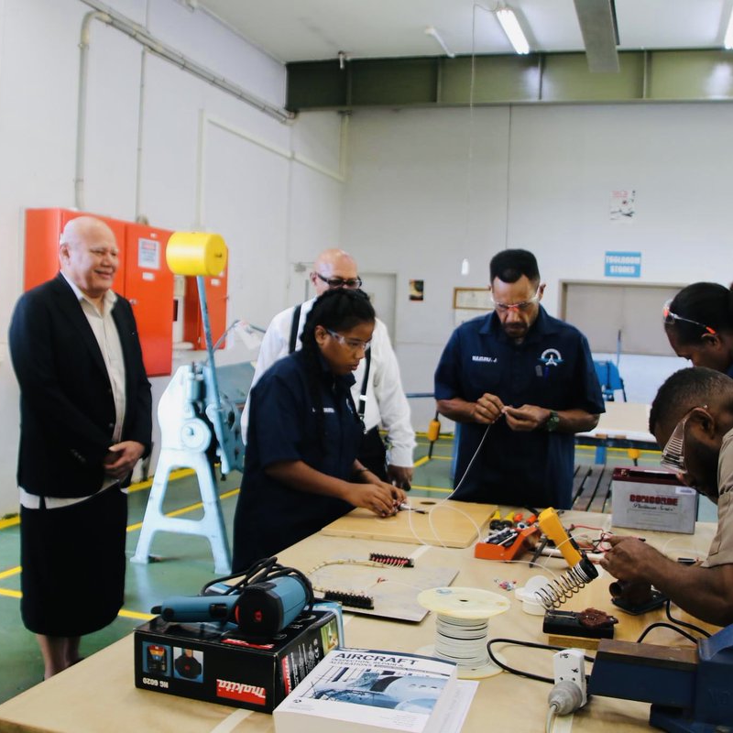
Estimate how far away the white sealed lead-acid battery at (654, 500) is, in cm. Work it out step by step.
Endpoints: (610, 499), (698, 499)
True span ≈ 27.3 cm
Span in the image = 698 − 610 = 88 px
Focal length ≈ 810 px
Distance = focal length × true span ÷ span in the image = 810 × 27.3 ÷ 88 = 251.3 cm
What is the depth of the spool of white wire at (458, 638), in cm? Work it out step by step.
Endpoints: (417, 600), (509, 600)
True span ≈ 16.6 cm
Span in the image = 509 − 417 = 92 px
Distance = focal length × true span ÷ span in the image = 810 × 16.6 ÷ 92 = 146.2 cm
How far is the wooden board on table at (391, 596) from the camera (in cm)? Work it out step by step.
Endpoints: (308, 573), (451, 584)
True span ≈ 33.7 cm
Span in the image = √((451 − 308)² + (584 − 573)²) = 143 px
Distance = focal length × true span ÷ span in the image = 810 × 33.7 ÷ 143 = 190.9 cm
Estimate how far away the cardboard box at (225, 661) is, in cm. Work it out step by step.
Endpoints: (133, 656), (343, 645)
True span ≈ 34.3 cm
Span in the image = √((343 − 133)² + (656 − 645)²) = 210 px
Distance = focal length × true span ÷ span in the image = 810 × 34.3 ÷ 210 = 132.3 cm
